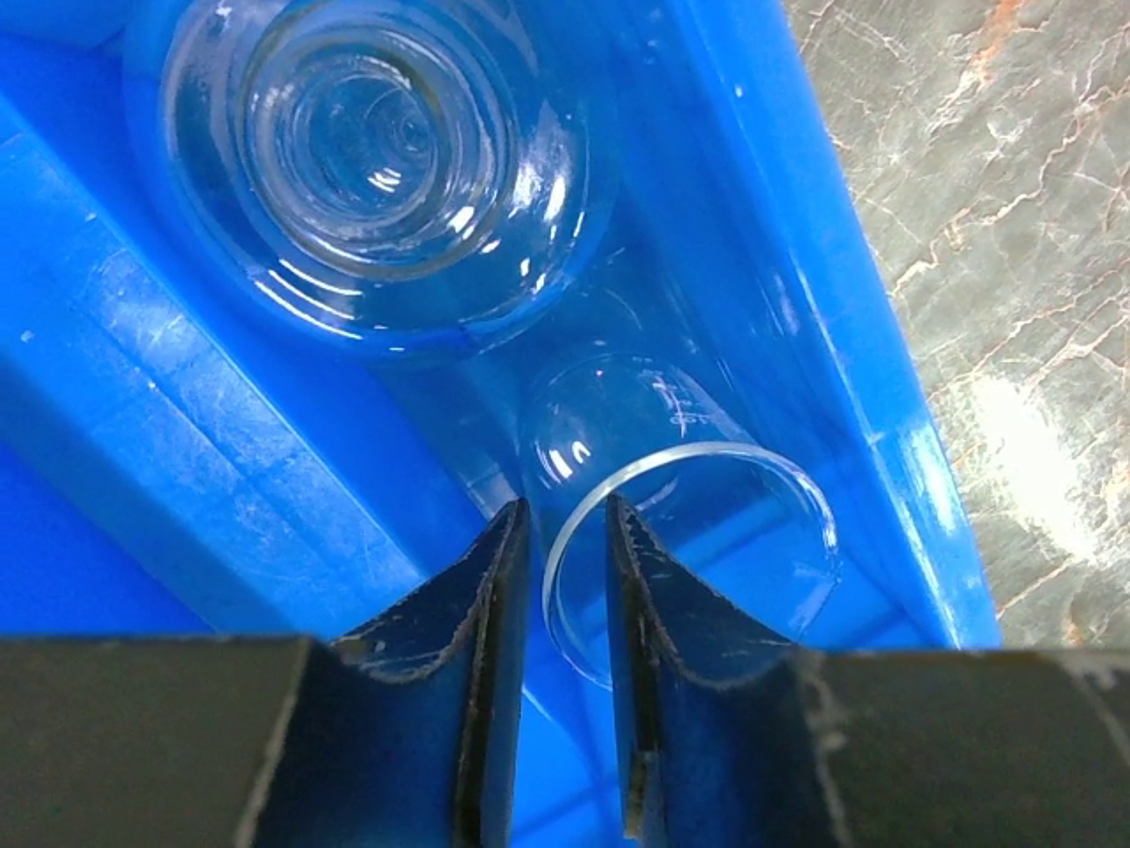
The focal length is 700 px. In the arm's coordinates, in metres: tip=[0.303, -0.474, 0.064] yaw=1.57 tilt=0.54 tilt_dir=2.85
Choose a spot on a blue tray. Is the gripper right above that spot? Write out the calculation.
Blue tray: at (205, 476)
Spot straight below the gripper: (542, 438)
Offset right in the image ≈ -0.089 m
Offset up in the image ≈ -0.005 m
Image right, in the arm's axes = (cos(yaw), sin(yaw)) = (cos(1.57), sin(1.57)) = (0.001, 1.000)
Image up, in the arm's axes = (-sin(yaw), cos(yaw)) = (-1.000, 0.001)
Move = offset right × image right + offset up × image up = -0.089 × (0.001, 1.000) + (-0.005) × (-1.000, 0.001) = (0.005, -0.089) m
Goal = tip + move = (0.303, -0.474) + (0.005, -0.089) = (0.308, -0.563) m
Distance to move = √(0.005² + (-0.089)²) = 0.089 m
Lined up (within 0.02 m)? 0.089 ≥ 0.02, so no
